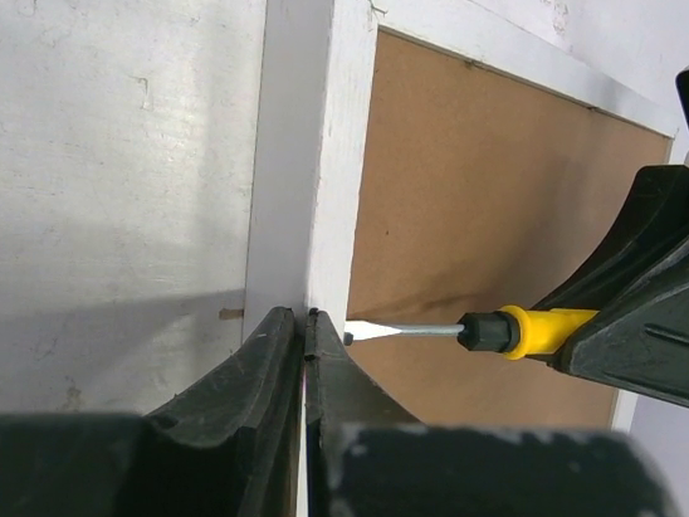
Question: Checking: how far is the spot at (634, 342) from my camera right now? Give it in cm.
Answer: Approximately 20.5 centimeters.

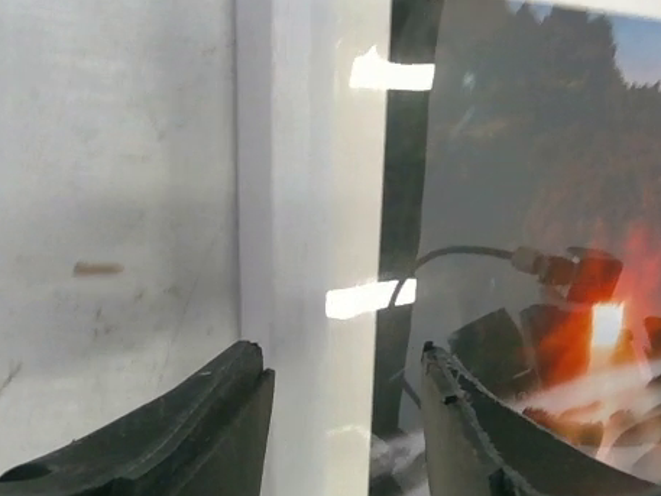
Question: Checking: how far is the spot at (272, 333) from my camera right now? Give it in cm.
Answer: Approximately 20.0 centimeters.

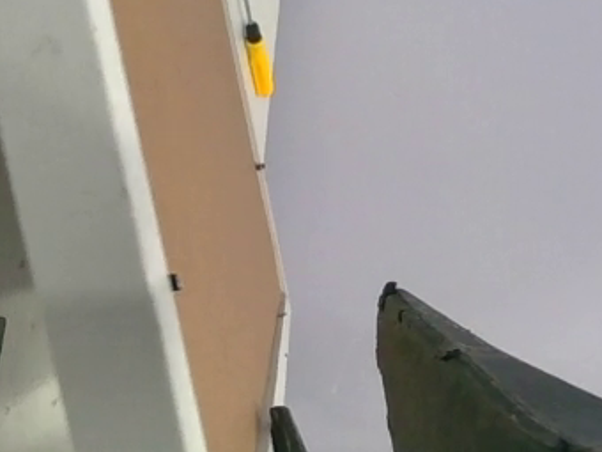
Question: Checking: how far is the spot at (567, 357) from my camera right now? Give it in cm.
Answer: Approximately 87.6 centimeters.

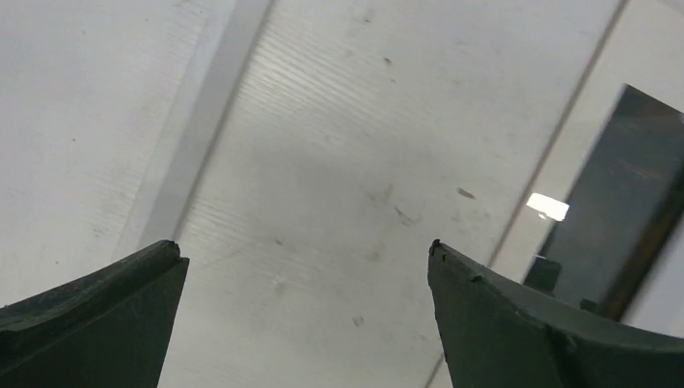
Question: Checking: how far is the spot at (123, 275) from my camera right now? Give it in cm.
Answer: Approximately 10.3 centimeters.

